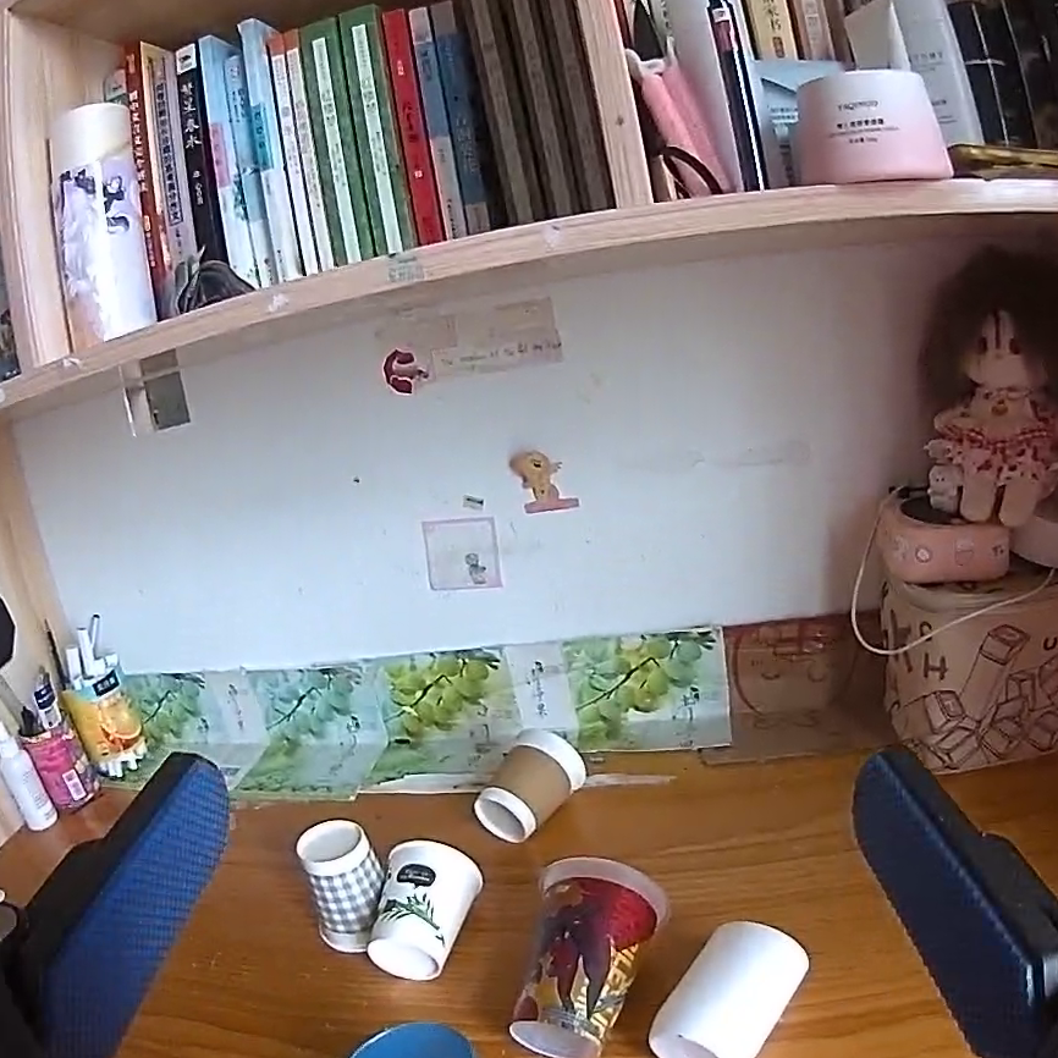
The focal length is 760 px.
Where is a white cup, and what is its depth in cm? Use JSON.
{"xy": [731, 980], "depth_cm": 35.8}
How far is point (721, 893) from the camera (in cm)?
49.2
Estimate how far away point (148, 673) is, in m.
0.815
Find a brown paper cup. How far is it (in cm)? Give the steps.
Position in the image: (529, 781)
Edges: (501, 760), (554, 813)
Span in pixels = √((554 - 501)² + (813 - 760)²) = 75 px
Actual span ≈ 6.2 cm
Depth = focal length · actual span / span in pixels = 760 · 6.2 / 75 = 62.8 cm
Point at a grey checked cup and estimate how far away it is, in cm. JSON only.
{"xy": [340, 881], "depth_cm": 47.6}
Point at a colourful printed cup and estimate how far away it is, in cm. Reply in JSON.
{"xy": [589, 953], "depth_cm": 38.7}
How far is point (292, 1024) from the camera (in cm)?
41.8
